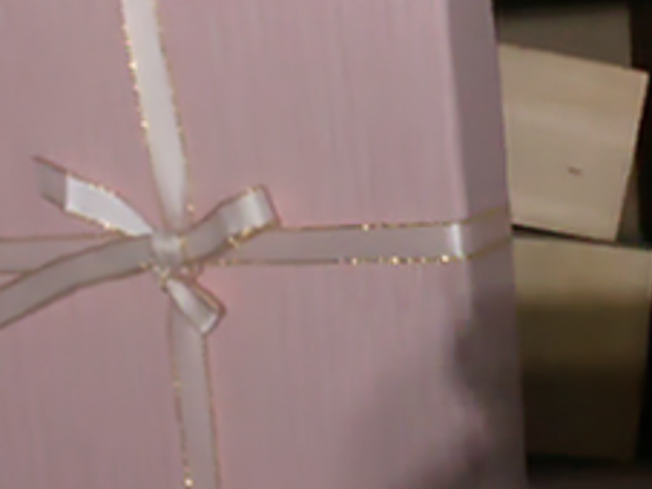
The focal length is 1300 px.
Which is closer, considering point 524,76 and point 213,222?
point 213,222

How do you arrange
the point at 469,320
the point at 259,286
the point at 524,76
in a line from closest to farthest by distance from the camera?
the point at 469,320, the point at 259,286, the point at 524,76

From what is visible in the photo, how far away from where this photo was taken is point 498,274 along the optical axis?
1.082 feet

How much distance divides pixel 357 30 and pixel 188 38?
45 millimetres

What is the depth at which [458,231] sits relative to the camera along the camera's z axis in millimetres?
313

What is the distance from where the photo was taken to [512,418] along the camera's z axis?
33.9cm

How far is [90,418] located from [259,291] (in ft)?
0.212

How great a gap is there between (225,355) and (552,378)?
0.091 m

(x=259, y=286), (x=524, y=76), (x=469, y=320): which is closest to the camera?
(x=469, y=320)

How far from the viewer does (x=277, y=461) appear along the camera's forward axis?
0.342m

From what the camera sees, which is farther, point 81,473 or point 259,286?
point 81,473

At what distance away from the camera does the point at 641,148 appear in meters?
0.376

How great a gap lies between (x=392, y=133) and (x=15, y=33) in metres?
0.106

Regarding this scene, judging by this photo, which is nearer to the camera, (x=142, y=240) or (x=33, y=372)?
(x=142, y=240)

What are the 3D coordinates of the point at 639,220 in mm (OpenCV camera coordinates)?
(92, -7, 375)

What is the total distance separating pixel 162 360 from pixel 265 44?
8.9 cm

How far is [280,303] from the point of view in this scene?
0.335 metres

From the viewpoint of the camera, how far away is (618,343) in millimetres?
355

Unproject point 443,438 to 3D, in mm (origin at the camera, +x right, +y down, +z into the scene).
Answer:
(29, 48, 322)

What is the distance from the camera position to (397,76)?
312mm

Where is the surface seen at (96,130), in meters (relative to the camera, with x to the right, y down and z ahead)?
(-0.059, -0.029, 0.347)

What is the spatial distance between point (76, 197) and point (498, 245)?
0.111m

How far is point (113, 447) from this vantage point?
36.2 cm
